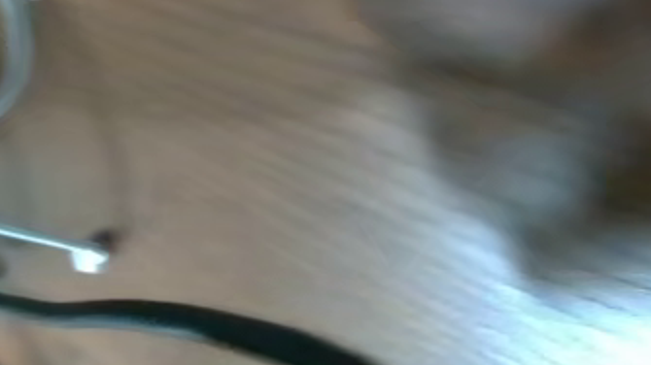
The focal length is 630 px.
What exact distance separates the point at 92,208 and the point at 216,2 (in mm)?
104

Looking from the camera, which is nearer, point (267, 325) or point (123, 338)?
point (267, 325)

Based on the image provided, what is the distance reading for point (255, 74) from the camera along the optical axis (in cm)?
11.7

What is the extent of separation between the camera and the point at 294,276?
5.53 inches

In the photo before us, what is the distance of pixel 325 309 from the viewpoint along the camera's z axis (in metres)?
0.139

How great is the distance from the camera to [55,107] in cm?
17.6

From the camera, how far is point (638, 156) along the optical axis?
0.271 feet

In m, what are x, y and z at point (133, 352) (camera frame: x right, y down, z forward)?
(-0.075, 0.066, 0.235)

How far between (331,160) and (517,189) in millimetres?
34

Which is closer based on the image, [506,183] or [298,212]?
[506,183]

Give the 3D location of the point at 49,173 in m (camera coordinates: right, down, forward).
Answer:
(-0.092, -0.003, 0.201)

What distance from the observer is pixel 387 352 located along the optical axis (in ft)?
0.435

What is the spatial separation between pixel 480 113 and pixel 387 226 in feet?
0.098

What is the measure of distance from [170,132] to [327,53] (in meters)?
0.054

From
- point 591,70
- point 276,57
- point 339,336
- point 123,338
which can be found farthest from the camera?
point 123,338

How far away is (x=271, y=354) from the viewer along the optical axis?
0.164m

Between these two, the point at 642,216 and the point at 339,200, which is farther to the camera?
the point at 339,200

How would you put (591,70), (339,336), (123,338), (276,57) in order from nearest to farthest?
(591,70) < (276,57) < (339,336) < (123,338)

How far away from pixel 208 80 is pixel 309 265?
44mm

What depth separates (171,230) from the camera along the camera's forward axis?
166mm

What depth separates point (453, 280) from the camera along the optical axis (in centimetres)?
11.1

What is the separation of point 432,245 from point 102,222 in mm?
122

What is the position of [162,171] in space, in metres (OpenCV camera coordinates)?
(-0.041, -0.003, 0.155)
